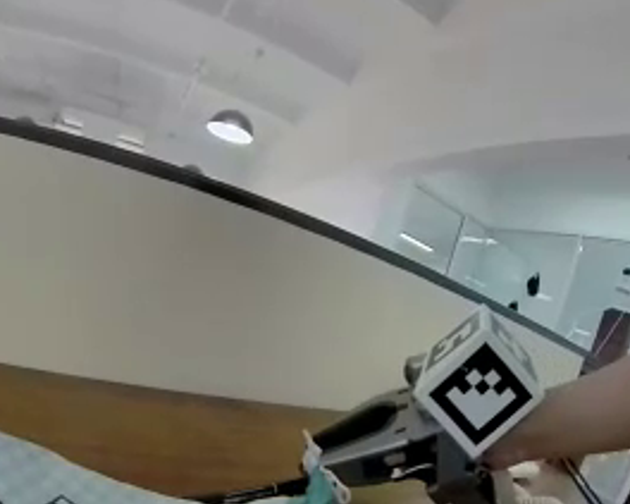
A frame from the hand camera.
the point at (177, 464) distance to camera: 0.26 metres
the point at (278, 216) distance to camera: 0.49 metres
the point at (588, 206) depth: 3.37 metres
distance camera to the point at (311, 120): 5.02 metres
